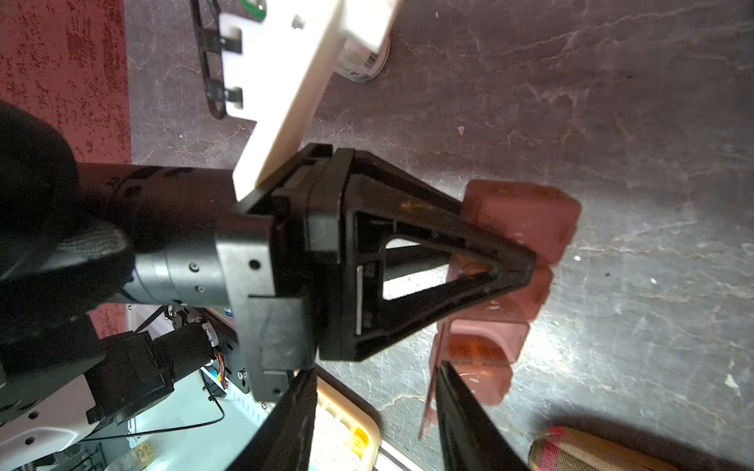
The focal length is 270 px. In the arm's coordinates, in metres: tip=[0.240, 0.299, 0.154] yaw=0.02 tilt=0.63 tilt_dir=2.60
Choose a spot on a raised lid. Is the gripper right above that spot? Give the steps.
Raised lid: at (441, 351)
Where the gripper would land: (461, 272)
Offset right in the image ~ 0.014 m (as if seen from straight overhead; perspective puts the point's pixel left of the landing spot)
Offset up in the image ~ -0.006 m
Image right, in the arm's axes = (cos(yaw), sin(yaw)) = (cos(0.02), sin(0.02)) = (1.000, 0.020)
Image up, in the arm's axes = (-sin(yaw), cos(yaw)) = (-0.020, 1.000)
Move = offset right * image right + offset up * image up = 0.014 * (1.000, 0.020) + (-0.006) * (-0.020, 1.000) = (0.014, -0.006) m
Goal = tip + move = (0.240, 0.299) + (0.014, -0.006) = (0.254, 0.293) m
Length of the move = sqrt(0.014**2 + (-0.006)**2) = 0.015 m
Lined up (within 0.02 m)? 0.015 < 0.02, so yes
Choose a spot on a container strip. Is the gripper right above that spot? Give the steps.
Container strip: at (522, 216)
Where the gripper would land: (461, 272)
Offset right in the image ~ 0.042 m
Offset up in the image ~ 0.053 m
Image right, in the arm's axes = (cos(yaw), sin(yaw)) = (cos(0.02), sin(0.02)) = (1.000, 0.020)
Image up, in the arm's axes = (-sin(yaw), cos(yaw)) = (-0.020, 1.000)
Move = offset right * image right + offset up * image up = 0.042 * (1.000, 0.020) + 0.053 * (-0.020, 1.000) = (0.041, 0.054) m
Goal = tip + move = (0.240, 0.299) + (0.041, 0.054) = (0.281, 0.353) m
Length of the move = sqrt(0.041**2 + 0.054**2) = 0.068 m
Lined up (within 0.02 m)? 0.068 >= 0.02, so no
